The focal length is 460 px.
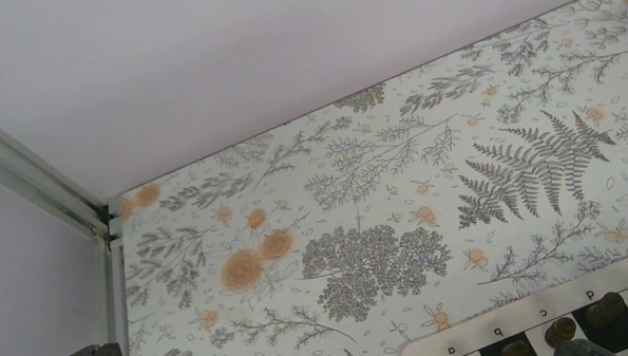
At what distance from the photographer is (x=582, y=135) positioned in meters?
0.405

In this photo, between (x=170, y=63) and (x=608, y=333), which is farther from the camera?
(x=170, y=63)

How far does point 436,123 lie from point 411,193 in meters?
0.084

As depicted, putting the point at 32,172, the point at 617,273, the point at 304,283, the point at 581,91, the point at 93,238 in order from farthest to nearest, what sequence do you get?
the point at 93,238, the point at 32,172, the point at 581,91, the point at 304,283, the point at 617,273

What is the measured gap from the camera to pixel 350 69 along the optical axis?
49.8 cm

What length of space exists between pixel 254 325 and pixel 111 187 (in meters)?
0.259

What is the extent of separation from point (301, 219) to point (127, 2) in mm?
237

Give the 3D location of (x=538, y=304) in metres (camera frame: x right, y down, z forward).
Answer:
(0.172, 0.097, 0.339)

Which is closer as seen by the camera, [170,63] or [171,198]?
[170,63]

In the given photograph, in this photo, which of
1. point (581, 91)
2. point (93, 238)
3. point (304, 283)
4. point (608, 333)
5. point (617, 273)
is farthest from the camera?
point (93, 238)

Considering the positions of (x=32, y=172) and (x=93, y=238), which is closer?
(x=32, y=172)

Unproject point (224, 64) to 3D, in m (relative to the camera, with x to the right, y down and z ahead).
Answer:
(-0.087, -0.109, 0.453)

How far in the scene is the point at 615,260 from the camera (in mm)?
340

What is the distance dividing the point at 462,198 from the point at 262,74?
233 mm

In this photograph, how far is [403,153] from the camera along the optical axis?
0.448m

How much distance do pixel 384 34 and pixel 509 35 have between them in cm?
13.8

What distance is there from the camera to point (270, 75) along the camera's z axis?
477 millimetres

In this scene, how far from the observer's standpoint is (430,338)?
1.139 ft

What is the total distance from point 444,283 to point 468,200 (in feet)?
0.265

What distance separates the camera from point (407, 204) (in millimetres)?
416

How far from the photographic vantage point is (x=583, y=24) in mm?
471

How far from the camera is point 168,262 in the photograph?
45.6cm

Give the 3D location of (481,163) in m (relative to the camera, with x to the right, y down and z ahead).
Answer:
(0.155, -0.013, 0.418)
